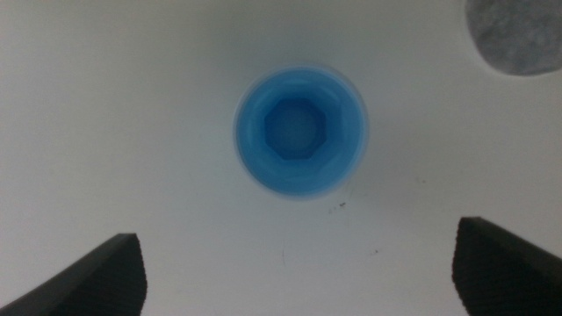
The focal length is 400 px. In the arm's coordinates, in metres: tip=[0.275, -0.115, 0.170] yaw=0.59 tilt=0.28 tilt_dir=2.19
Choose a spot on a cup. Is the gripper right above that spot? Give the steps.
Cup: pixel (300, 134)
Where the gripper would land: (291, 176)
Gap right in the picture ≈ 0.008 m
Gap up in the picture ≈ 0.030 m
Picture right, in the arm's axes = (cos(yaw), sin(yaw)) = (cos(0.59), sin(0.59)) = (0.831, 0.556)
Picture up, in the arm's axes = (-sin(yaw), cos(yaw)) = (-0.556, 0.831)
Move = gap right × picture right + gap up × picture up = 0.008 × (0.831, 0.556) + 0.030 × (-0.556, 0.831) = (-0.010, 0.029) m
Target = tip + move = (0.275, -0.115) + (-0.010, 0.029) = (0.265, -0.086) m
Distance to move = √((-0.010)² + 0.029²) = 0.031 m
Lined up (within 0.02 m)? 0.031 ≥ 0.02, so no
